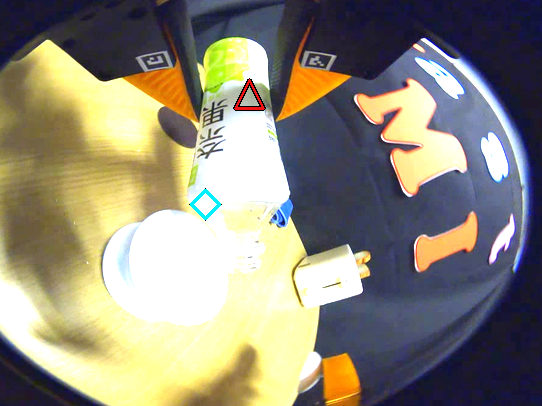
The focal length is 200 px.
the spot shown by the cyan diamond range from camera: 0.093 m.
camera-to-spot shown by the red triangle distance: 0.100 m.
